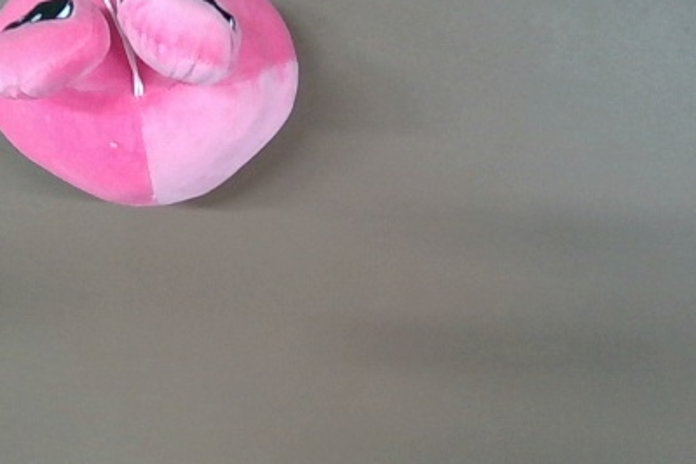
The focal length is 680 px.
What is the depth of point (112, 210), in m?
0.502
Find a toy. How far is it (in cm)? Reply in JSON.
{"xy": [135, 72], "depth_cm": 32.3}
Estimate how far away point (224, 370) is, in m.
0.537
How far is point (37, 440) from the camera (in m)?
0.555
